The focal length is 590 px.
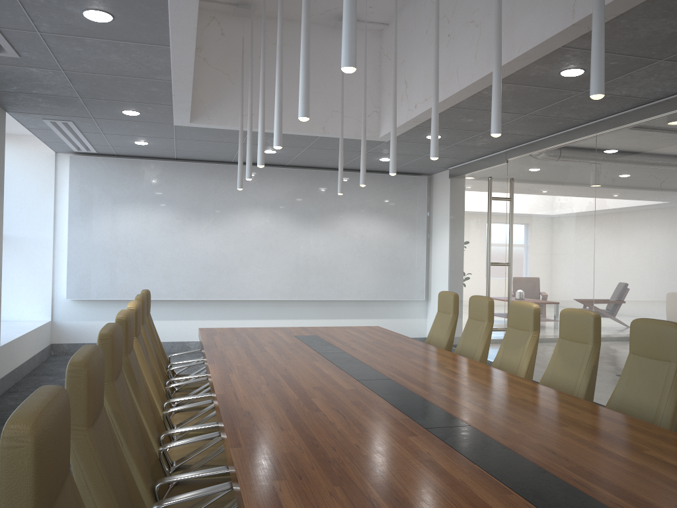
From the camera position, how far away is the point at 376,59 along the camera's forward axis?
8.30 metres

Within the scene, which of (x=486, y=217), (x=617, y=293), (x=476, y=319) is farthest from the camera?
(x=486, y=217)

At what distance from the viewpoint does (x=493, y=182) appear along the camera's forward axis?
372 inches

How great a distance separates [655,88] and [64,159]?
902cm

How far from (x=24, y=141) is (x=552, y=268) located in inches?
344

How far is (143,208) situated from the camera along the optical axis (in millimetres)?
10322

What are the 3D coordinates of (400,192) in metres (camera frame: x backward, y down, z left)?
(-11.58, -1.21, -1.22)

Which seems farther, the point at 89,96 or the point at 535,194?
the point at 535,194

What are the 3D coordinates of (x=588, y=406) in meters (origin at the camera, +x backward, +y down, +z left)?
(-3.61, 0.94, -1.54)

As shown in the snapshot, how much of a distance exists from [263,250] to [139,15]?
6831 mm

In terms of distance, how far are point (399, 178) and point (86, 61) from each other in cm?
718

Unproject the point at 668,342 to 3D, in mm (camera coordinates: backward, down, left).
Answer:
(-3818, 575, -2146)

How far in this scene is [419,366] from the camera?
486 cm

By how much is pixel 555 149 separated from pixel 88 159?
7.55 metres

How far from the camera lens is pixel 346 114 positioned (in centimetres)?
818

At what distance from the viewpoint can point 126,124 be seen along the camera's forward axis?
7.84 m

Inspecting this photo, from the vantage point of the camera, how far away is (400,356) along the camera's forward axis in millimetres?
5307

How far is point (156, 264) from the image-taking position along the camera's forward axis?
34.0 feet

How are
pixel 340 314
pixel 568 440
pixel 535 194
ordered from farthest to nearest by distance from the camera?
pixel 340 314 > pixel 535 194 > pixel 568 440

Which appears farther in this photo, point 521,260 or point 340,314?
point 340,314

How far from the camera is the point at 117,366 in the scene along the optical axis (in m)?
2.94

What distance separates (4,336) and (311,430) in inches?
267

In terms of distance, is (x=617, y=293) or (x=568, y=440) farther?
(x=617, y=293)
